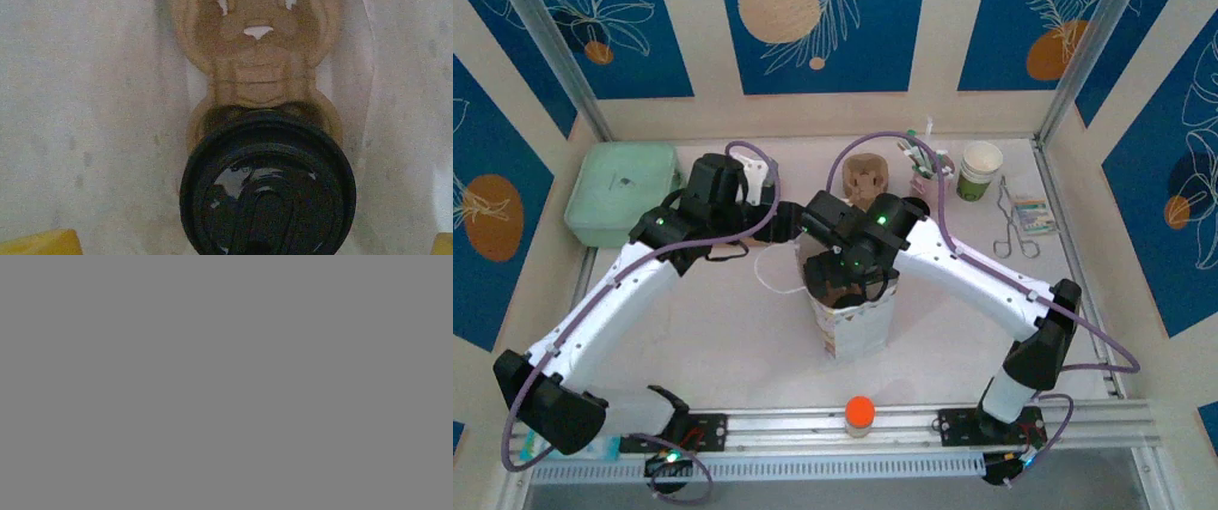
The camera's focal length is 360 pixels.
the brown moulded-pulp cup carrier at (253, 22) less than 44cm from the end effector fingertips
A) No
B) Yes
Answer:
B
